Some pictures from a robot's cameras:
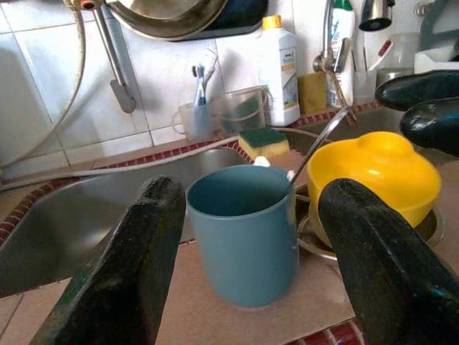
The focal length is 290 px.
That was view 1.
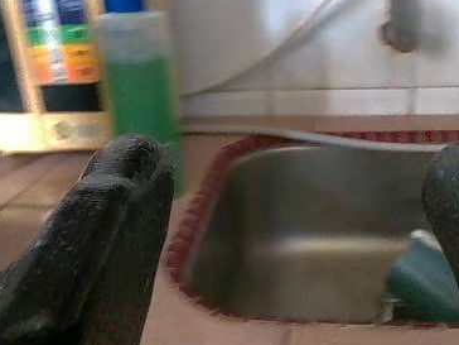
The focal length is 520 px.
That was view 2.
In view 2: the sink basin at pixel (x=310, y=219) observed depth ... 0.639m
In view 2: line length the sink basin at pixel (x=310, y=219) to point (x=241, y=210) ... 0.107m
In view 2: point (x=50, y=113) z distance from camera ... 0.541m
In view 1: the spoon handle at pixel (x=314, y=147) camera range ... 0.190m
